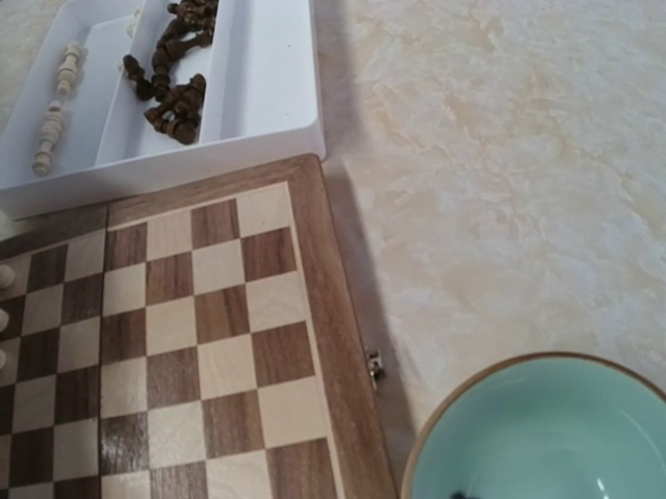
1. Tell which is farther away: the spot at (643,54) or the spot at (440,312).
The spot at (643,54), it's more distant.
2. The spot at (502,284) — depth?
About 29.1 cm from the camera.
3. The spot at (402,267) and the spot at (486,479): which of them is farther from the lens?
The spot at (402,267) lies farther out.
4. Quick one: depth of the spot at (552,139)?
Around 33.9 cm.
